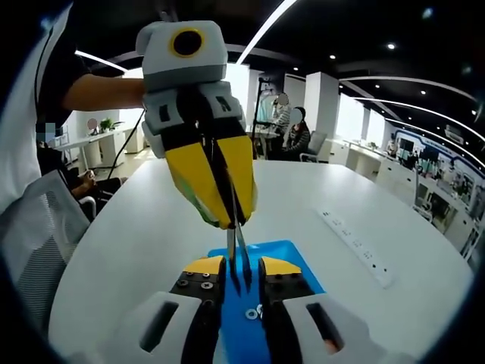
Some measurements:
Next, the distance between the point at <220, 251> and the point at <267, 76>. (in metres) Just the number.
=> 2.03
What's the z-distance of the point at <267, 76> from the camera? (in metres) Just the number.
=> 1.61
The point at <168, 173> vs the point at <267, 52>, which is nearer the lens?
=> point at <168, 173>
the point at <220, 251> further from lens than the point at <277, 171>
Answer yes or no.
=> No.
